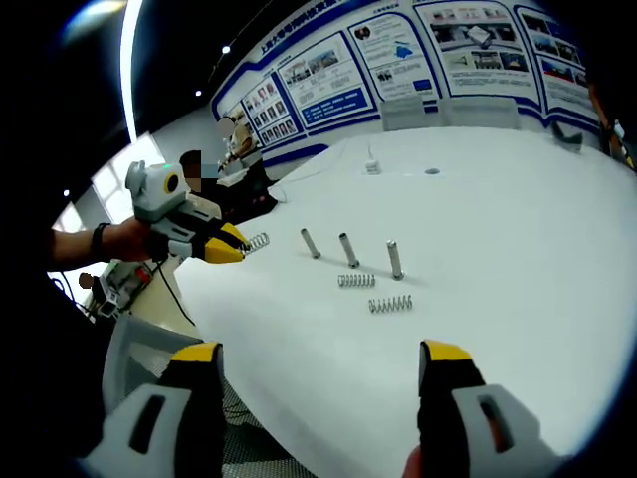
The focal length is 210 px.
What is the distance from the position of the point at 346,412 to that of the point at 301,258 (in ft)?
0.906

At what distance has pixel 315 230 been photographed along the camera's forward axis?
447 mm

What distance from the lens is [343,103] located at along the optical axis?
2.044m

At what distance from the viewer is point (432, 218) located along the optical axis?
0.325 m

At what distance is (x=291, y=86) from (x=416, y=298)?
303.3 centimetres

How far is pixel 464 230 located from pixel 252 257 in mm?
432

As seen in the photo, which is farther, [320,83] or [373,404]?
[320,83]

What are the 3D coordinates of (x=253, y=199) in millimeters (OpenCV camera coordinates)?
(-231, -157, 664)

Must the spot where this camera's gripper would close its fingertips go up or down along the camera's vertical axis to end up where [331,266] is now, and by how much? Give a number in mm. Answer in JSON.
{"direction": "up", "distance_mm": 30}

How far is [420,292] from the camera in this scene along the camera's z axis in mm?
232

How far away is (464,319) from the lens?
17.8 cm

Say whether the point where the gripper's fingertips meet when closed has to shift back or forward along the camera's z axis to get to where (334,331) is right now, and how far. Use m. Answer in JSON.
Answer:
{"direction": "forward", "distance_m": 0.114}

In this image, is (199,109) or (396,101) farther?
(199,109)

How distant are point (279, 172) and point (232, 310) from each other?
3788 millimetres

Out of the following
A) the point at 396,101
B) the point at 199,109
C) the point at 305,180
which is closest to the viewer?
the point at 305,180

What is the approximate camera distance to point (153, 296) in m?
2.498

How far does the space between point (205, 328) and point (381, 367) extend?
319 millimetres

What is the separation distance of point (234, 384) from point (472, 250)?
375 millimetres

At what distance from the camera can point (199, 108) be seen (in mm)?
3396

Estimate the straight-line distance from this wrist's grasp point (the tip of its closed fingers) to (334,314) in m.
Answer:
0.138

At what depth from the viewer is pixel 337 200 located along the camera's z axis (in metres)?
0.517

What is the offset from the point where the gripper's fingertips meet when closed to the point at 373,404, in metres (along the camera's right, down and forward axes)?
(0.045, 0.088, 0.027)

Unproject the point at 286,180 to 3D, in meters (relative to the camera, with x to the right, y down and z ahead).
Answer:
(-0.159, -0.291, 0.884)

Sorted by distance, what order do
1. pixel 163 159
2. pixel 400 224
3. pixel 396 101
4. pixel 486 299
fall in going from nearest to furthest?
1. pixel 486 299
2. pixel 400 224
3. pixel 396 101
4. pixel 163 159

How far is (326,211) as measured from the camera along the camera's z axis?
0.492 m

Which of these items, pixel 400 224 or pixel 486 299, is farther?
pixel 400 224

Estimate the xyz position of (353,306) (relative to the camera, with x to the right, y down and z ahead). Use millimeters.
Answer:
(40, 76, 258)
